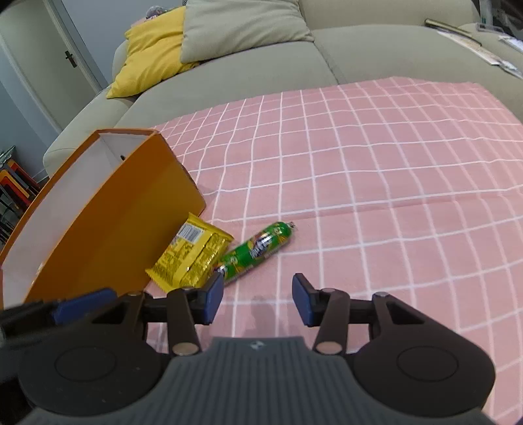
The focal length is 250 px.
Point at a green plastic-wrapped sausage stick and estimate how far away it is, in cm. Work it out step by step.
Position in the image: (256, 250)
Edge pixels: (250, 238), (263, 259)
Span in the image = √((263 - 250)² + (259 - 238)²) = 25 px
Real span ≈ 2.2 cm
Depth = focal length · real span / span in the image = 250 · 2.2 / 25 = 22.0 cm
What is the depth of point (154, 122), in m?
0.530
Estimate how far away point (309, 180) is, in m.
0.263
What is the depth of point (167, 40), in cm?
68.9
